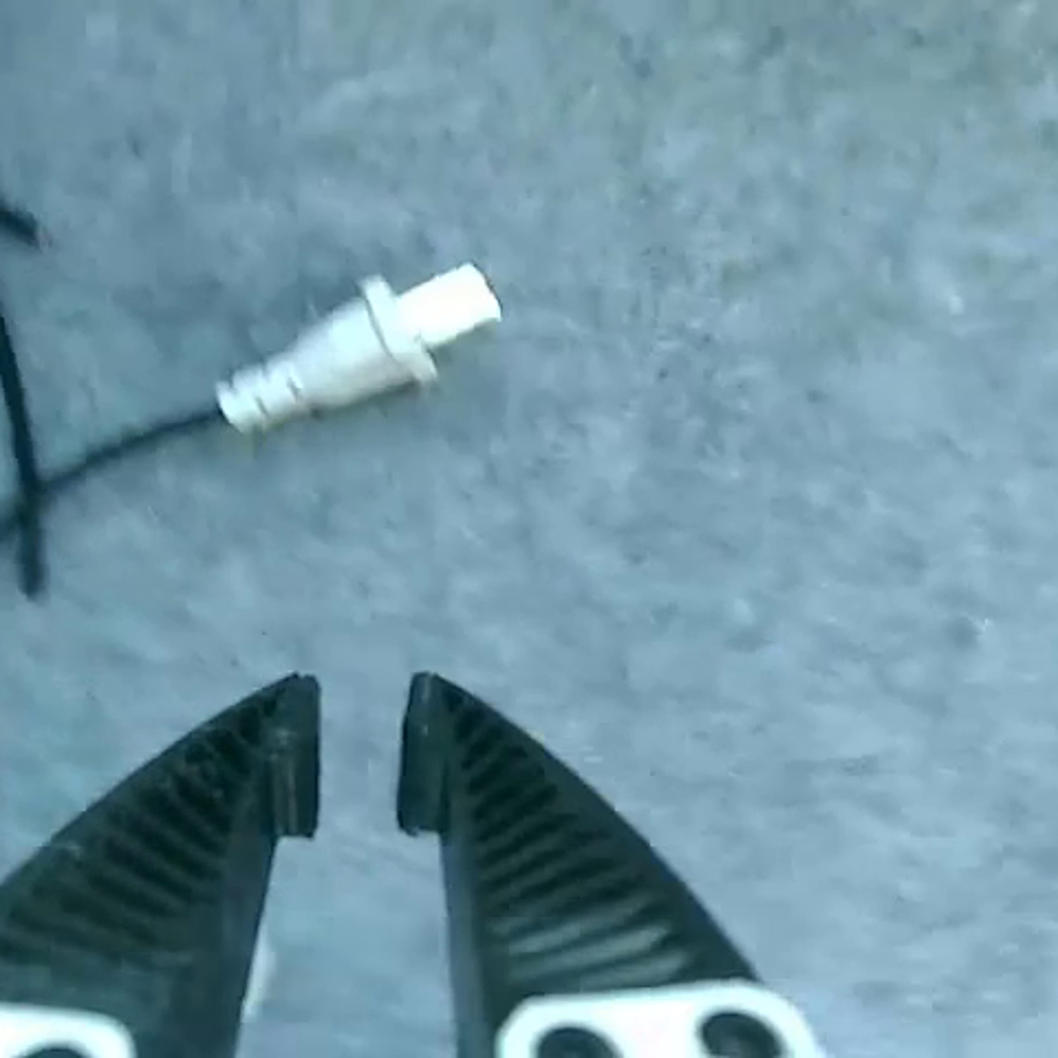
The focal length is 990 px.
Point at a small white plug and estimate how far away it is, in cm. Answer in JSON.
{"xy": [369, 349], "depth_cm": 18.4}
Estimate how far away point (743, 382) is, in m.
0.19
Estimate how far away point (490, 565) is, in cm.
20.3
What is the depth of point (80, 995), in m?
0.08
